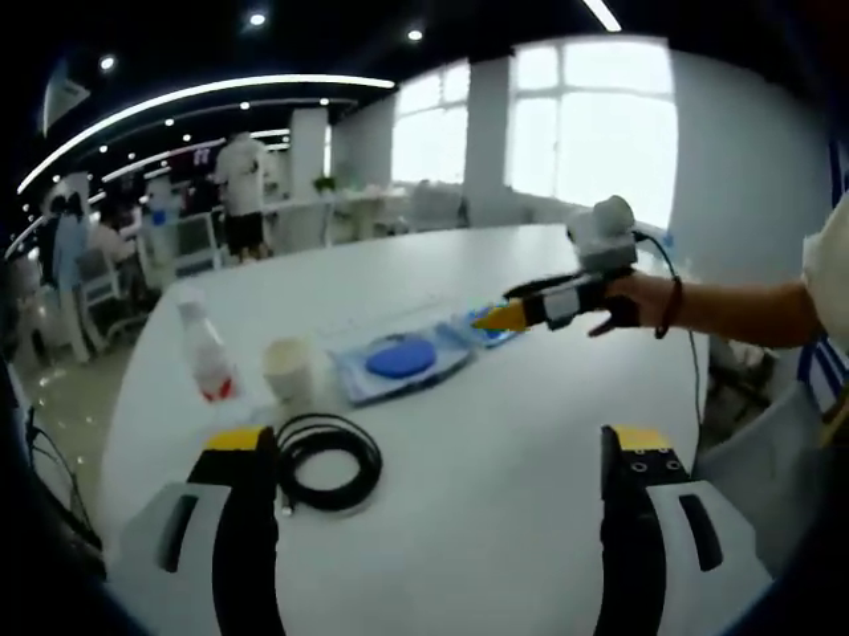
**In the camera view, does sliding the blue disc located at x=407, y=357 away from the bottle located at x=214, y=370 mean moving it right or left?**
right

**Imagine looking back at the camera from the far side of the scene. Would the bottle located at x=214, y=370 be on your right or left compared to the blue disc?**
right

